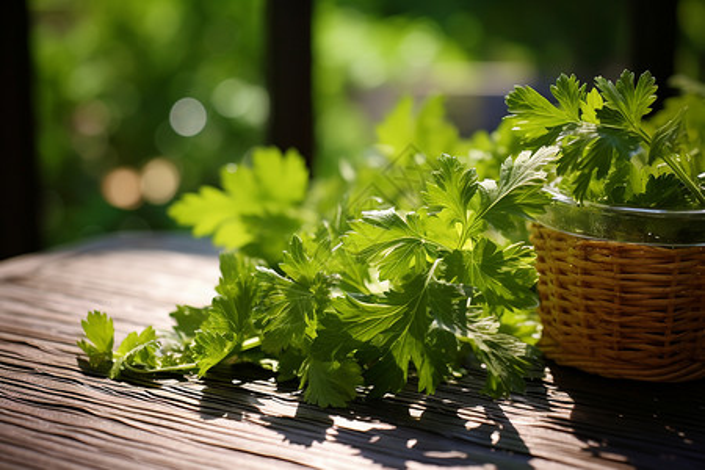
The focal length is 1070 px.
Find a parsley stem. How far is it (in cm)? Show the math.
Pixel: (162, 368)
Endpoints: (129, 370), (198, 365)
Apparent size = sqrt((198 - 129)^2 + (370 - 365)^2) = 69 px
True size ≈ 3.3 cm
Distance from the camera = focal length * true size / apparent size = 1070 * 3.3 / 69 = 51.2 cm
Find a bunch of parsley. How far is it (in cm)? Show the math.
Pixel: (356, 271)
Endpoints: (83, 328), (530, 248)
Apparent size = sqrt((530 - 83)^2 + (328 - 248)^2) = 454 px
True size ≈ 21.0 cm
Distance from the camera = focal length * true size / apparent size = 1070 * 21.0 / 454 = 49.5 cm
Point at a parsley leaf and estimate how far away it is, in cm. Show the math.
Pixel: (249, 204)
Endpoints: (182, 224), (307, 180)
Apparent size = sqrt((307 - 182)^2 + (224 - 180)^2) = 133 px
True size ≈ 7.8 cm
Distance from the camera = focal length * true size / apparent size = 1070 * 7.8 / 133 = 62.8 cm
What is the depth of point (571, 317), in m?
0.515
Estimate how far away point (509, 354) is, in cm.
47.9
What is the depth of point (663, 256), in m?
0.488
